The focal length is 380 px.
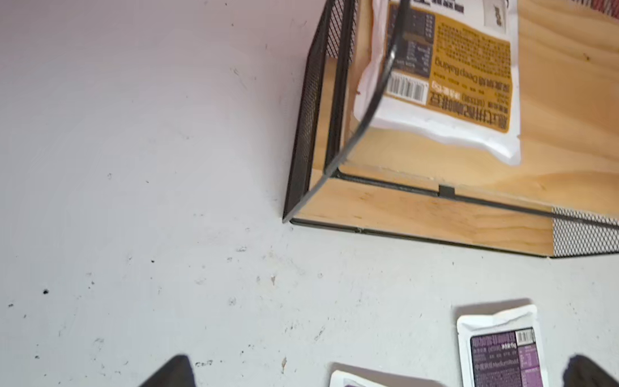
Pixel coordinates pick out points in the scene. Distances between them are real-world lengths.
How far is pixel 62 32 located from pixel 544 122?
376mm

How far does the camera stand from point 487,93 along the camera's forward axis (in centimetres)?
19.3

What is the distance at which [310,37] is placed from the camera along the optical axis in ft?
1.26

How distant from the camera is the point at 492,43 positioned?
198 mm

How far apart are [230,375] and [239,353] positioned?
0.050ft

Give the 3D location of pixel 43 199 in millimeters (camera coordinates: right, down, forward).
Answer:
(-189, 2, 318)

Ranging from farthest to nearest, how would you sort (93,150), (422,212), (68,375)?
(422,212) > (93,150) > (68,375)

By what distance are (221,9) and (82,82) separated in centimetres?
13.0

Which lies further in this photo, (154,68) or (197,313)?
(154,68)

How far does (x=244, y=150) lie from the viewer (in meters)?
0.35

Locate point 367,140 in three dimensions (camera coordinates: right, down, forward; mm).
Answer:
(31, -25, 191)

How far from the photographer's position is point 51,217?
0.32m

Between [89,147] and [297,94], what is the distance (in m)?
0.17

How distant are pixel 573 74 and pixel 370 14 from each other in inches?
5.77

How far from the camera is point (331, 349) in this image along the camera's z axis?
0.34 m

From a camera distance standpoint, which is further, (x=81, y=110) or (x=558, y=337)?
(x=558, y=337)

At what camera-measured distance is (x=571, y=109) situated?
220mm

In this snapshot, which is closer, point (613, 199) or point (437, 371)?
point (613, 199)

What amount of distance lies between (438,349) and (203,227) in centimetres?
23.4

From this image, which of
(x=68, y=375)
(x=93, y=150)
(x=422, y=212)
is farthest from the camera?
(x=422, y=212)

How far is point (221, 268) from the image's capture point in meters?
0.33

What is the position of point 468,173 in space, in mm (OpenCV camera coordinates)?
(88, -11, 198)

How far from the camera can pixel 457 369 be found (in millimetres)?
352
